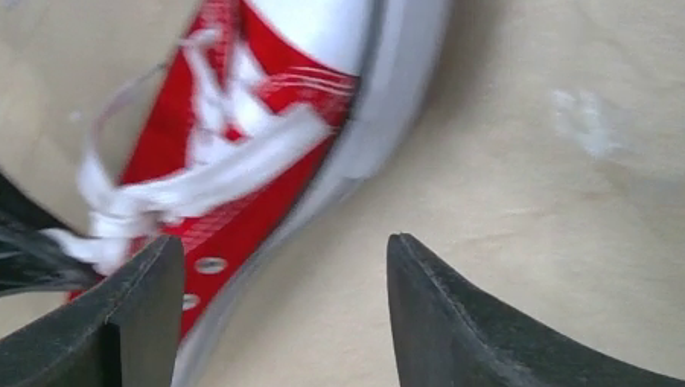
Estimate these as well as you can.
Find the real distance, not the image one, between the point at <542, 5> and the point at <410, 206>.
About 0.076 m.
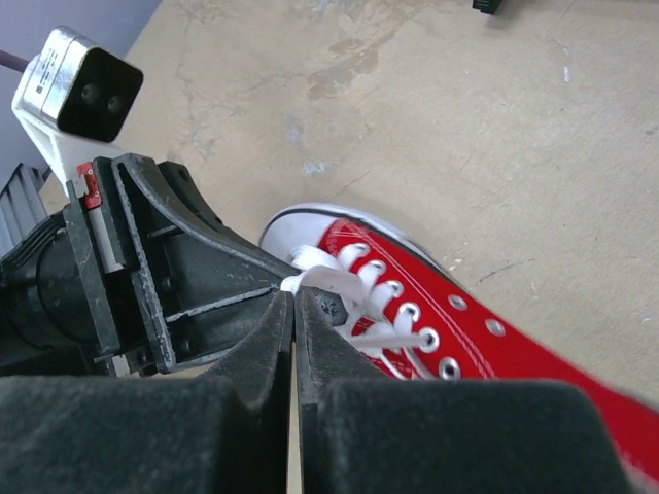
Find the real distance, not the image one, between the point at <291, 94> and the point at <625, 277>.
About 0.254 m.
